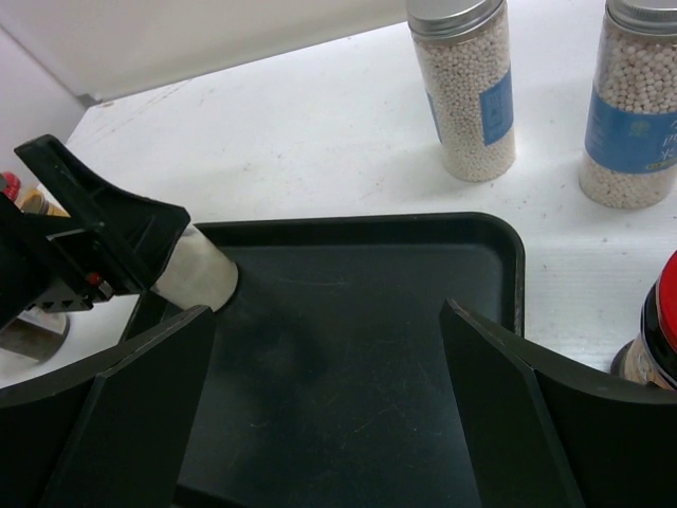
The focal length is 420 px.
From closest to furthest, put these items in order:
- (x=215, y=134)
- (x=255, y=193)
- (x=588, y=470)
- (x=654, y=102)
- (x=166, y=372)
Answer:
(x=588, y=470)
(x=166, y=372)
(x=654, y=102)
(x=255, y=193)
(x=215, y=134)

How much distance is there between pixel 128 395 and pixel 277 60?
0.575 meters

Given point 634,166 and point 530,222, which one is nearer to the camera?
point 634,166

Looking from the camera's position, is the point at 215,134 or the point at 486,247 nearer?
the point at 486,247

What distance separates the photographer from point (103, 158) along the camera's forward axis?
2.047 feet

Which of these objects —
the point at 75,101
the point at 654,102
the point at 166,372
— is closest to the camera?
the point at 166,372

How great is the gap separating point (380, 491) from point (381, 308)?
0.126 meters

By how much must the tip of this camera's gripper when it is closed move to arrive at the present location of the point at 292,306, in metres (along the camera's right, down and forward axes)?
(-0.036, 0.022, 0.208)

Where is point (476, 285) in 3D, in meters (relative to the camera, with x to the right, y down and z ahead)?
(0.100, 0.020, 0.305)

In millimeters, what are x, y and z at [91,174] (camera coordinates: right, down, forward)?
(-141, -47, 233)

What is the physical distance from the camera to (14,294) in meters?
0.224

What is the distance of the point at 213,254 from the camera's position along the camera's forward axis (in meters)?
0.361

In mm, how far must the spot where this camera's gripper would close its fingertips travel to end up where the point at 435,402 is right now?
162

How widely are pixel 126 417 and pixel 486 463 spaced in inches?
3.41

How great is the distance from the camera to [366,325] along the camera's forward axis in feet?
1.058

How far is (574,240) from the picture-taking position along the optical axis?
0.295 metres

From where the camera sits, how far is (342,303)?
0.341 metres

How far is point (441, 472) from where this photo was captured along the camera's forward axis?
252 mm

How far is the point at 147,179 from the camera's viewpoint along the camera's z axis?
54.7cm

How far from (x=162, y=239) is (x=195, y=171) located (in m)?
0.233

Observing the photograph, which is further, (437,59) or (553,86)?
(553,86)

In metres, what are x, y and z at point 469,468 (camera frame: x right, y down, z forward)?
(0.078, 0.127, 0.248)

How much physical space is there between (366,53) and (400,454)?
17.57 inches

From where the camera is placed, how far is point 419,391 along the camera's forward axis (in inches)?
11.12

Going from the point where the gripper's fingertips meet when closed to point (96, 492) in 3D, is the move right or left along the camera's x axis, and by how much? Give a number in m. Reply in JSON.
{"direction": "left", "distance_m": 0.042}

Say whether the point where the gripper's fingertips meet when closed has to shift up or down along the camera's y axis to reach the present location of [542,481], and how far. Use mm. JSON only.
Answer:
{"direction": "down", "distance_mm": 21}

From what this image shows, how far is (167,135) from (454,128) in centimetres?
43.8
